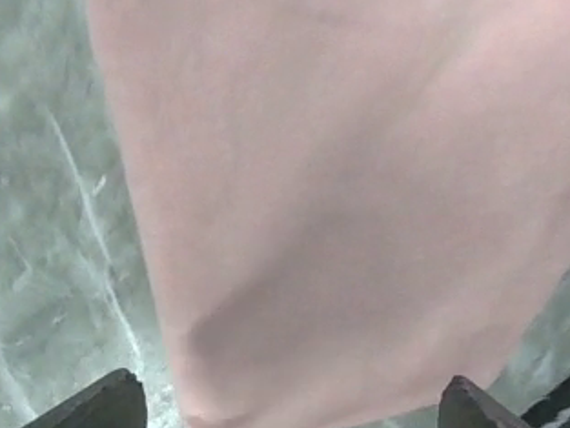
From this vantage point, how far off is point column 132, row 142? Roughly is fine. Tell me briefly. Close to 171 mm.
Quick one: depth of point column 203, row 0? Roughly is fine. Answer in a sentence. The depth is 167 mm.
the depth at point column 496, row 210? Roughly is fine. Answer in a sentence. Its depth is about 187 mm.
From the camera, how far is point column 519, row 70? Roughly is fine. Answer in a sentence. It's about 180 mm away.
